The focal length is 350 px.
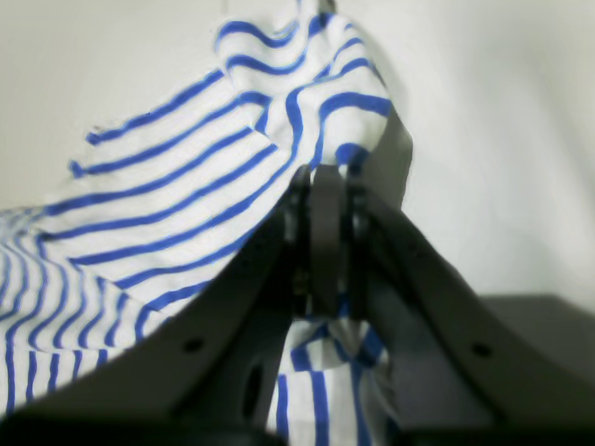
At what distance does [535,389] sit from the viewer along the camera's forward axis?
0.05m

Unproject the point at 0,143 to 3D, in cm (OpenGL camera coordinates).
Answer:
(-20.4, 5.5, -26.4)

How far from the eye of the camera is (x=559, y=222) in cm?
12.1

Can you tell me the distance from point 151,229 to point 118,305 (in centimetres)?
4.6

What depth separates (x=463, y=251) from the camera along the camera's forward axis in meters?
0.14

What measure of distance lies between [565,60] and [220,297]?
0.15 meters

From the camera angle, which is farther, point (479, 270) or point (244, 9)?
point (244, 9)

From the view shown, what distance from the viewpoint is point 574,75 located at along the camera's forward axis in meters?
0.12

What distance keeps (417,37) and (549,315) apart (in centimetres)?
12.6

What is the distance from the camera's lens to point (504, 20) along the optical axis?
5.24 inches

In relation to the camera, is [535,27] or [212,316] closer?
[212,316]

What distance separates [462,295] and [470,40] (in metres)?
0.12

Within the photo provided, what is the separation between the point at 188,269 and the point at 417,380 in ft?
0.41

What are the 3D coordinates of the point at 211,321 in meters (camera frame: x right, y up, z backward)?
(-0.015, -0.018, -0.065)

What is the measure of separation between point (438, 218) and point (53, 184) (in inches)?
9.09

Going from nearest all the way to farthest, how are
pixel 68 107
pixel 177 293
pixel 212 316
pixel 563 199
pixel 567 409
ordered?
pixel 567 409 → pixel 212 316 → pixel 563 199 → pixel 177 293 → pixel 68 107

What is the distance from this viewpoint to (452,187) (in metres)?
0.14

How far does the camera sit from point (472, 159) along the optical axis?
0.452ft

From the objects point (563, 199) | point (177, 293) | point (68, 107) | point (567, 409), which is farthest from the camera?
point (68, 107)

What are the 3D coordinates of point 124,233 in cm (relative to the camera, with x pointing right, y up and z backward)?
(-8.5, -0.5, -18.4)

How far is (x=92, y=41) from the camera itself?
0.770ft

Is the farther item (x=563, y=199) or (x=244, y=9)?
(x=244, y=9)

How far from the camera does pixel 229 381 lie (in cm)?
6.1
